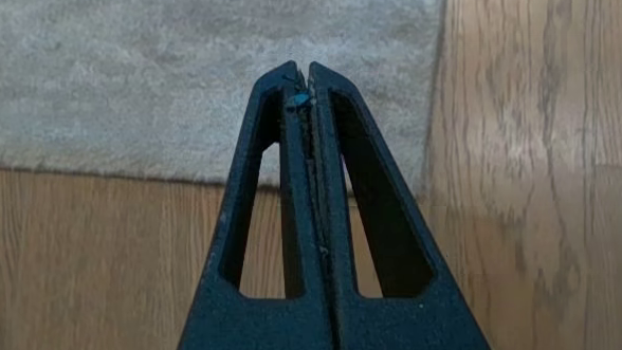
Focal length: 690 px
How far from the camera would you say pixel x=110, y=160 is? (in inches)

23.8 inches

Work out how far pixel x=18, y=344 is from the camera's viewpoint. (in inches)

24.2 inches

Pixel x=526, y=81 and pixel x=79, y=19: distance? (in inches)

16.3 inches

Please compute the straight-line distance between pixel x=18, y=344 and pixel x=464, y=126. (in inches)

17.9 inches

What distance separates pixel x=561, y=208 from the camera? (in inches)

25.1 inches

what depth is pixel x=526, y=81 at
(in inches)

24.9 inches

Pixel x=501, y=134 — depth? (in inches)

24.9 inches

